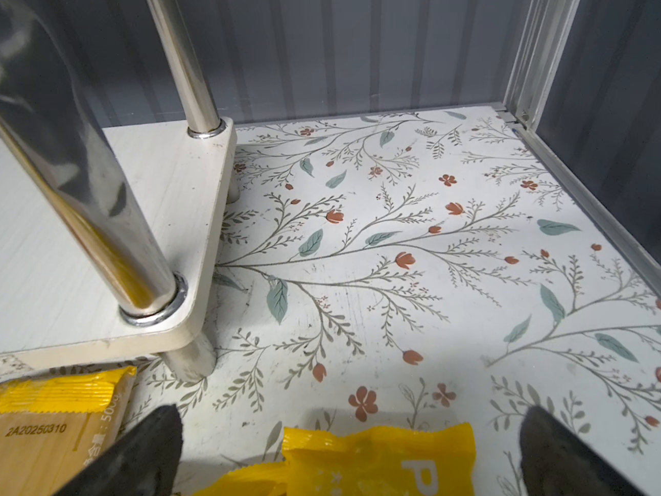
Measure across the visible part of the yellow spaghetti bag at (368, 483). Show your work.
Actual span ≈ 8.1 cm
Endpoints: (287, 483), (471, 483)
Span in pixels = 471 − 287 = 184 px
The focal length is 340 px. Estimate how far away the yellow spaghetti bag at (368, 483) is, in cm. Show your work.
Distance from the camera = focal length × actual span ÷ span in pixels = 340 × 8.1 ÷ 184 = 15.0 cm
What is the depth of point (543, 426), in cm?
8.3
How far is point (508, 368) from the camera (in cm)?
20.4
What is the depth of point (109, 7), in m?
0.365
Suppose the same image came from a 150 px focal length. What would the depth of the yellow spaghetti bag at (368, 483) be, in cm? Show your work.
Distance from the camera = focal length × actual span ÷ span in pixels = 150 × 8.1 ÷ 184 = 6.6 cm
